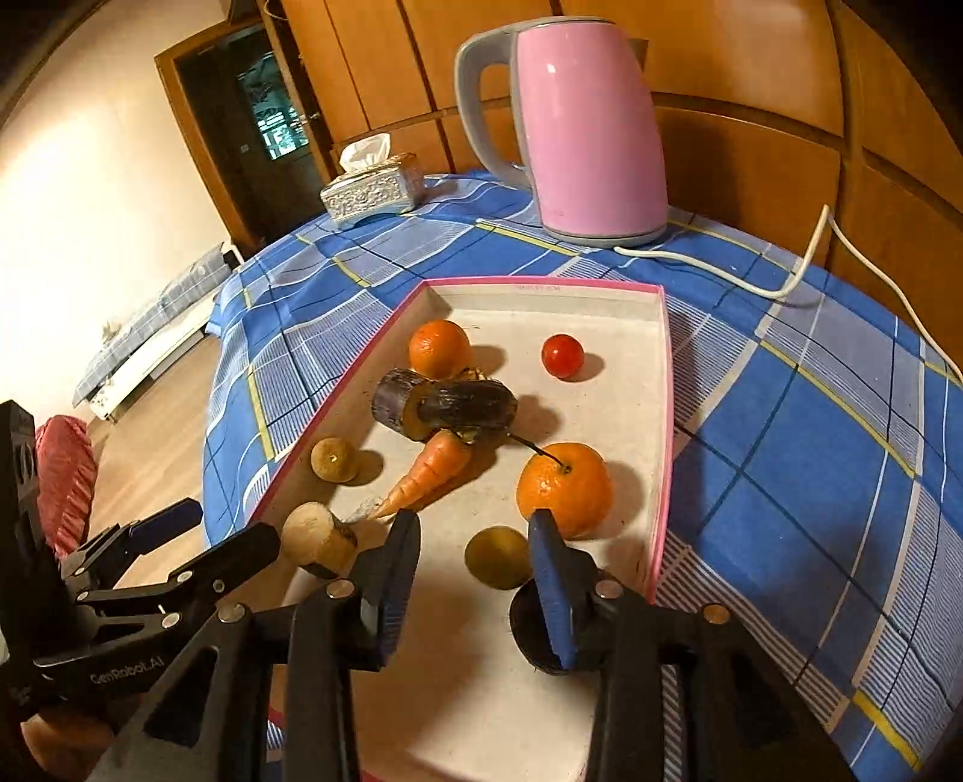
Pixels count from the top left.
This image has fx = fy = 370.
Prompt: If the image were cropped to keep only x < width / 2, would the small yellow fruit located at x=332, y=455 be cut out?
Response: no

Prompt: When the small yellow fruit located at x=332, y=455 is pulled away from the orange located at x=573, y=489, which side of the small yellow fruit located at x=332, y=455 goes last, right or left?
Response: right

